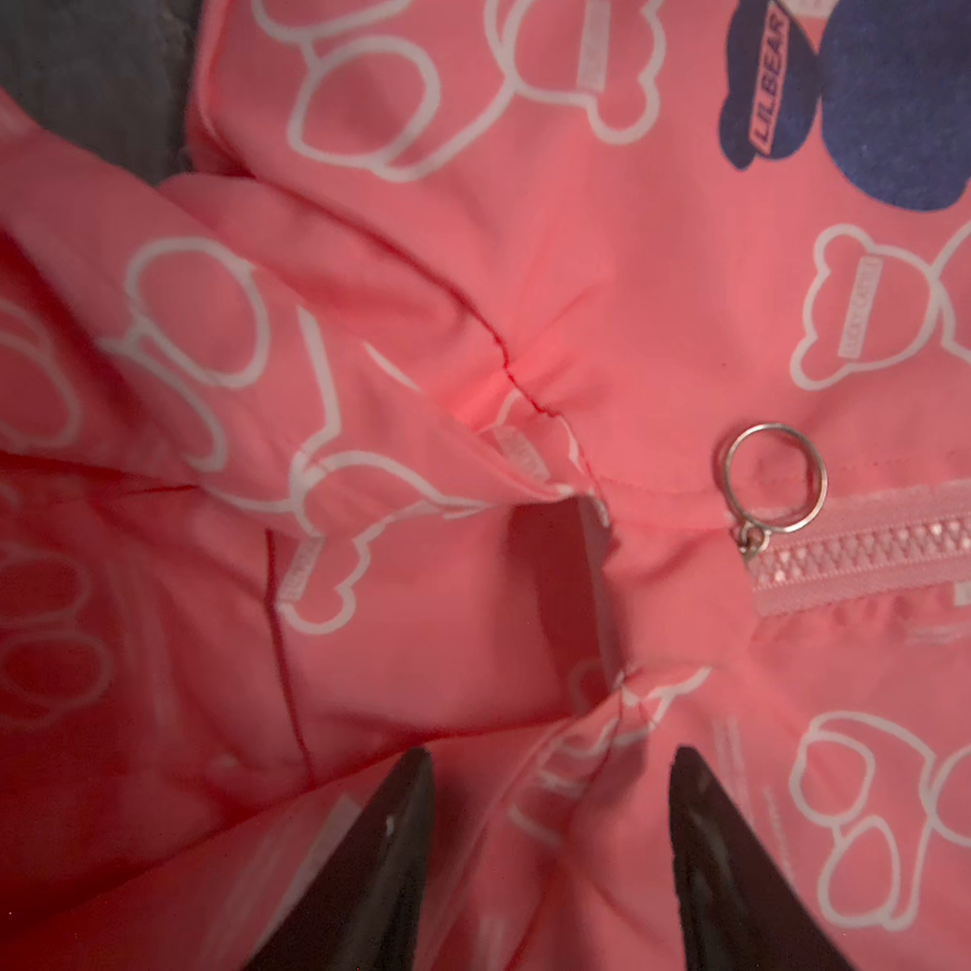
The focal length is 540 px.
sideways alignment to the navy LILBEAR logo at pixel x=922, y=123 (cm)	right 7.3
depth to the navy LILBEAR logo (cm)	10.5
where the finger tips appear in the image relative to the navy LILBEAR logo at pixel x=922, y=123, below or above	below
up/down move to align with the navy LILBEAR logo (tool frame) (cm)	up 9.7
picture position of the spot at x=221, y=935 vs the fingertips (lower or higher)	lower
